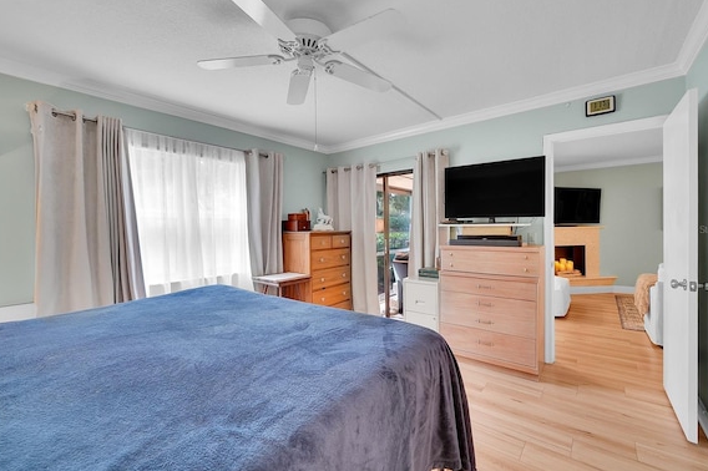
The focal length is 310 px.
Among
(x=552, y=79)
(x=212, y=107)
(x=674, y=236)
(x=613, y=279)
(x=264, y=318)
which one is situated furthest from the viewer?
(x=613, y=279)

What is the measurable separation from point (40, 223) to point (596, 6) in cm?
387

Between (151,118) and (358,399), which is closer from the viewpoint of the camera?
(358,399)

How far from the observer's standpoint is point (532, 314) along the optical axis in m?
2.69

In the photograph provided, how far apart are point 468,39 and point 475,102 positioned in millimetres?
1162

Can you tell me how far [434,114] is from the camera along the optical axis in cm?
320

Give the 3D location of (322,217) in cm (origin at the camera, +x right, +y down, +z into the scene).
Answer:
(-45, -25, 427)

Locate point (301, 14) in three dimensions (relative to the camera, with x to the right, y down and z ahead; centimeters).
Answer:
(-30, -123, 170)

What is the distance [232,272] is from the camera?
3.58 metres

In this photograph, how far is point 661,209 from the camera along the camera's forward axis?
5508mm

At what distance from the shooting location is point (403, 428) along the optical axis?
1.07 m

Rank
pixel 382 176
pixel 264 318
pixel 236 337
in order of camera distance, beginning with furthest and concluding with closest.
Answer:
pixel 382 176 > pixel 264 318 > pixel 236 337

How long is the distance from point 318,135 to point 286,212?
1.12m

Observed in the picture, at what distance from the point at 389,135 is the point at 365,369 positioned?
138 inches

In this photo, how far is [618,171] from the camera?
5.76m

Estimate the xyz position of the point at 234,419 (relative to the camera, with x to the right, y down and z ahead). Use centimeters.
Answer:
(-30, 46, 79)

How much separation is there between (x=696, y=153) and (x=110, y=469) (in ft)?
9.28

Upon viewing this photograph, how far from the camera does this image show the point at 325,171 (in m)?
4.75

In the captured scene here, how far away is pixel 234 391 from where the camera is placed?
2.99 feet

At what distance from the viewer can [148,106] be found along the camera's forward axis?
287cm

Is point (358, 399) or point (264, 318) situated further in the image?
point (264, 318)

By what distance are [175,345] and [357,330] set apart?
756 mm

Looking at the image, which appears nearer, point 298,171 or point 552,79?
point 552,79
